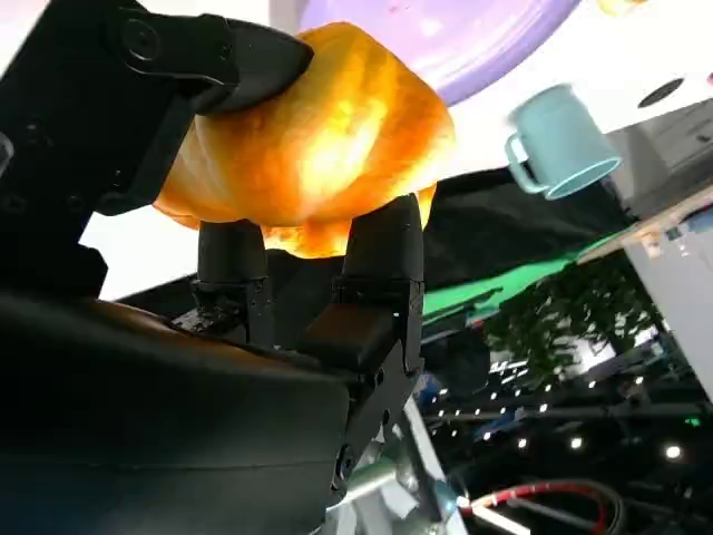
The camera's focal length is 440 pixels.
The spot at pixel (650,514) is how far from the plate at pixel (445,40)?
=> Roughly 5.06 m
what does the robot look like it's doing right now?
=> it seems to be gripping a golden-brown item and holding it up near the table.
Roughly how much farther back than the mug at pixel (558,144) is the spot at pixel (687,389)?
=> Roughly 4.12 m
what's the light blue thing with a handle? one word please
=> mug
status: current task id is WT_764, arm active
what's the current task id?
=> the current task id is WT_764.
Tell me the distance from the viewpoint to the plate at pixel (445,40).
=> Roughly 0.29 m
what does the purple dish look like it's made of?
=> it looks like it's made of plastic.
